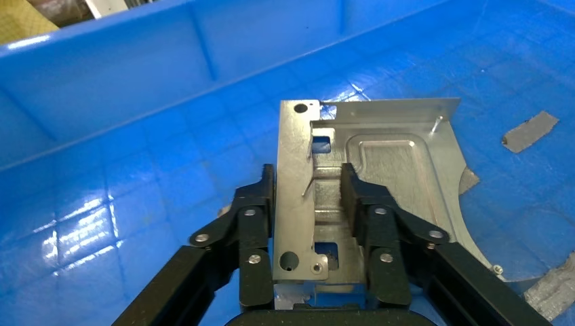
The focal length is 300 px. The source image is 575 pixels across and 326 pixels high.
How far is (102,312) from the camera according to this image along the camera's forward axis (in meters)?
0.192
